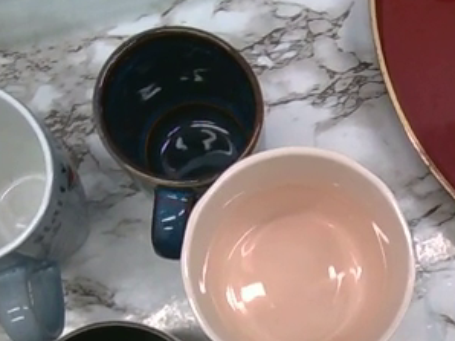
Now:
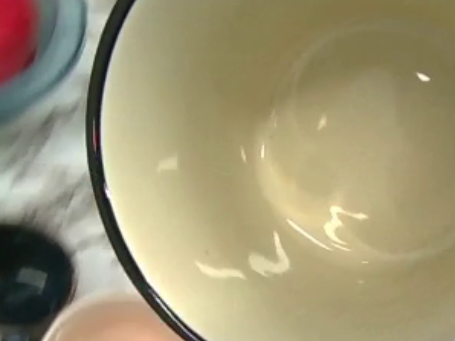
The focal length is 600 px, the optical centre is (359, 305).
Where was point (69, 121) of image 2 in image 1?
out of view
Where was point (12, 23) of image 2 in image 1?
out of view
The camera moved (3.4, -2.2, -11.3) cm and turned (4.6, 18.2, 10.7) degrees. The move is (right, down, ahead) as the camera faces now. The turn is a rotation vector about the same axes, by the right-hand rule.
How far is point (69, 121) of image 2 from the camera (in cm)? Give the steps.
In image 1: out of view, so can't triangulate
Depth by eye ≈ 41.2 cm
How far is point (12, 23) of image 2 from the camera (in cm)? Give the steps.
In image 1: out of view, so can't triangulate
Depth by eye ≈ 33.7 cm
